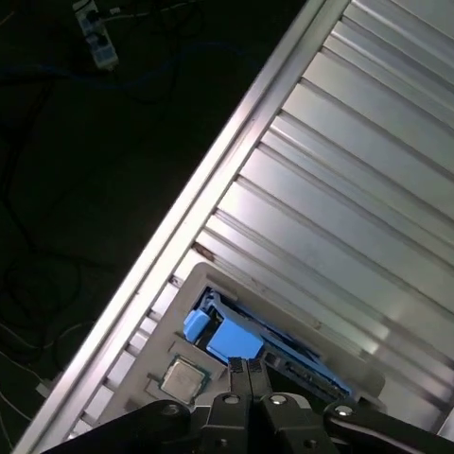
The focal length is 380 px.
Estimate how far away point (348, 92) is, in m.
0.38
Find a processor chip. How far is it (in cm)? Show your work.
Location: (184, 380)
Endpoints: (166, 371), (199, 391)
Span in the image = √((199 − 166)² + (391 − 371)²) = 39 px
Real span ≈ 3.6 cm
Depth = focal length × real span / span in the image = 380 × 3.6 / 39 = 35.1 cm
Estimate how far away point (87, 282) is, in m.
1.20
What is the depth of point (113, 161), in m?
1.21
